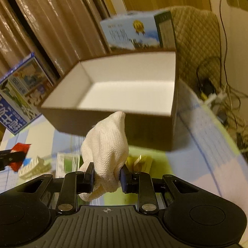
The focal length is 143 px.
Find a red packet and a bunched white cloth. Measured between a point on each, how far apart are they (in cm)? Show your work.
Red packet: at (19, 148), depth ≈ 24.1 cm
Bunched white cloth: at (107, 147), depth ≈ 12.5 cm
Gap in the image plane ≈ 17.3 cm
Depth gap = 24.1 - 12.5 = 11.6 cm
Distance = √(gap in the image plane² + depth gap²) = √(17.3² + 11.6²) = 20.8 cm
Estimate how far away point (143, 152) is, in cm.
30.7
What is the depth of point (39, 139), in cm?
46.5
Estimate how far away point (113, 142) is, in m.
0.13
